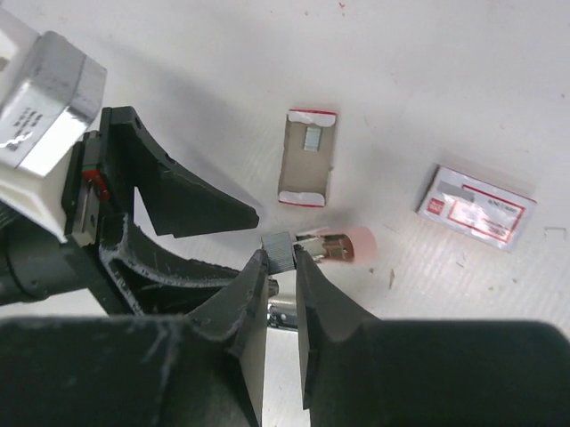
- From the camera's point of view, is pixel (379,95) more than 10 centimetres away? Reply YES or NO.
= YES
- If you stretched a string from pixel (294,154) straight to pixel (364,42), how long would it be in centimeters? Digits only.
= 10.1
- Work out how far pixel (364,42) is from the camera's viewpoint. [centimeters] Digits only.
= 26.5
- I'm trying to tell which is farther from the camera, pixel (36,194) or pixel (294,154).
= pixel (294,154)
- Pixel (470,166) — depth in centimeters? Digits only.
= 25.1
- how far is pixel (470,166) from pixel (379,95) in real life
[centimeters] Digits only.
= 8.5
- How far away from the viewer does pixel (241,58) sit in centimeters? Digits only.
= 28.9
- Need depth of pixel (98,196) from the camera. [centimeters] Digits only.
= 17.3
